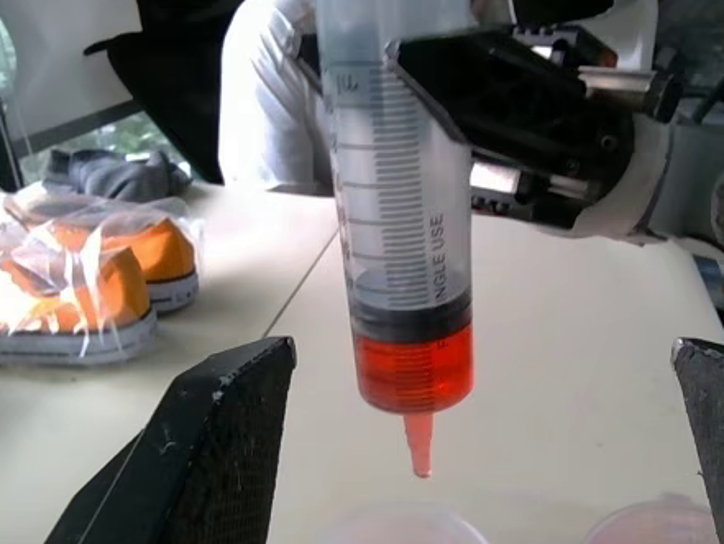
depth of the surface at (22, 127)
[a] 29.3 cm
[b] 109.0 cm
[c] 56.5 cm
[b]

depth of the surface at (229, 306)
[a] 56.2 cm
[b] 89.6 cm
[a]

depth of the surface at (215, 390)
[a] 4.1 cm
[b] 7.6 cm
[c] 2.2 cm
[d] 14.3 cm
[b]

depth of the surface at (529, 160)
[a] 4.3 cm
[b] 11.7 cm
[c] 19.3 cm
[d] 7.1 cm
[c]

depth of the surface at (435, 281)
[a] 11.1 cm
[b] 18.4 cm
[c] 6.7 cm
[b]

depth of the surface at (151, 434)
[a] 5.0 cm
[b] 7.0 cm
[b]

